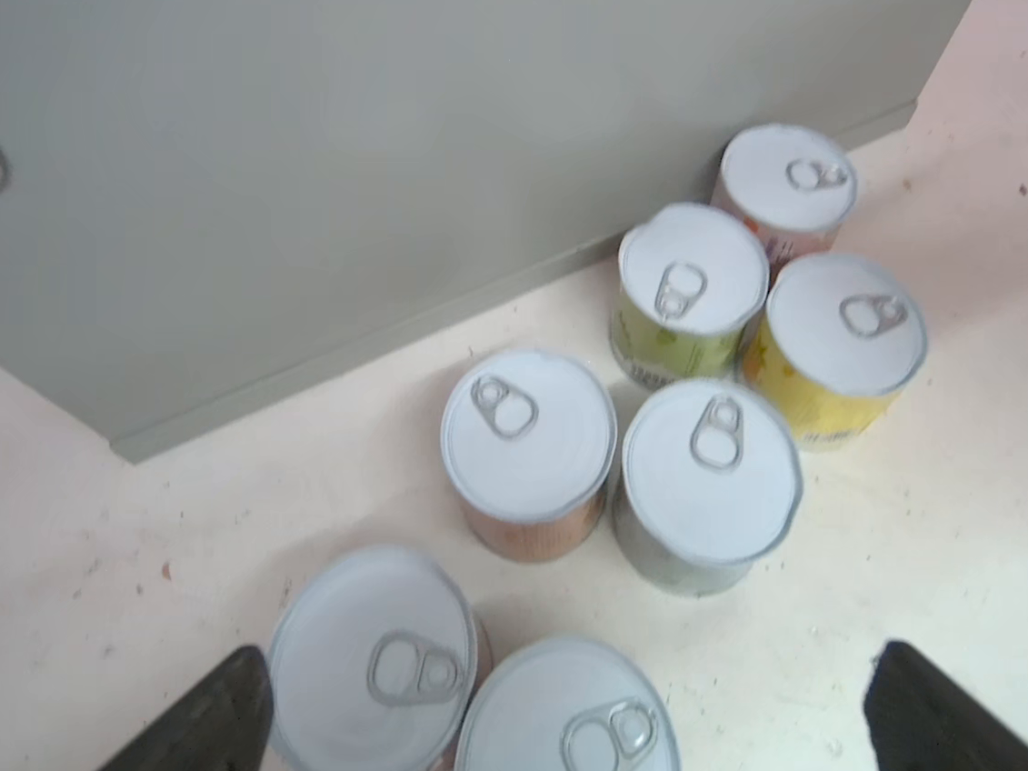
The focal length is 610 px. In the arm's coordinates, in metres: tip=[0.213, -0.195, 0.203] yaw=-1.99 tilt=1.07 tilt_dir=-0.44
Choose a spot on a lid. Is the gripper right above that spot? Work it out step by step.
Lid: pixel (571, 765)
Going straight down, the gripper lands at: (547, 741)
Gap right in the image: about 0.008 m
Gap up in the image: about -0.006 m
Image right, in the arm's axes = (cos(yaw), sin(yaw)) = (cos(-1.99), sin(-1.99)) = (-0.407, -0.913)
Image up, in the arm's axes = (-sin(yaw), cos(yaw)) = (0.913, -0.407)
Move = gap right * image right + gap up * image up = 0.008 * (-0.407, -0.913) + (-0.006) * (0.913, -0.407) = (-0.009, -0.005) m
Target = tip + move = (0.213, -0.195) + (-0.009, -0.005) = (0.204, -0.200) m
Length of the move = sqrt((-0.009)^2 + (-0.005)^2) = 0.010 m
Lined up (within 0.02 m)? 0.010 < 0.02, so yes
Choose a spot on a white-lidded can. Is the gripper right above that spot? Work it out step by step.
White-lidded can: pixel (710, 495)
Going straight down, the gripper lands at: (547, 741)
Gap right in the image: about 0.065 m
Gap up in the image: about 0.078 m
Image right, in the arm's axes = (cos(yaw), sin(yaw)) = (cos(-1.99), sin(-1.99)) = (-0.407, -0.913)
Image up, in the arm's axes = (-sin(yaw), cos(yaw)) = (0.913, -0.407)
Move = gap right * image right + gap up * image up = 0.065 * (-0.407, -0.913) + 0.078 * (0.913, -0.407) = (0.045, -0.091) m
Target = tip + move = (0.213, -0.195) + (0.045, -0.091) = (0.258, -0.286) m
Length of the move = sqrt(0.045^2 + (-0.091)^2) = 0.102 m
Lined up (within 0.02 m)? 0.102 >= 0.02, so no
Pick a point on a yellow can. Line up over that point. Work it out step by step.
Yellow can: pixel (837, 352)
Going straight down, the gripper lands at: (547, 741)
Gap right in the image: about 0.131 m
Gap up in the image: about 0.141 m
Image right, in the arm's axes = (cos(yaw), sin(yaw)) = (cos(-1.99), sin(-1.99)) = (-0.407, -0.913)
Image up, in the arm's axes = (-sin(yaw), cos(yaw)) = (0.913, -0.407)
Move = gap right * image right + gap up * image up = 0.131 * (-0.407, -0.913) + 0.141 * (0.913, -0.407) = (0.075, -0.177) m
Target = tip + move = (0.213, -0.195) + (0.075, -0.177) = (0.288, -0.372) m
Length of the move = sqrt(0.075^2 + (-0.177)^2) = 0.192 m
Lined up before moving (within 0.02 m)? 0.192 >= 0.02, so no
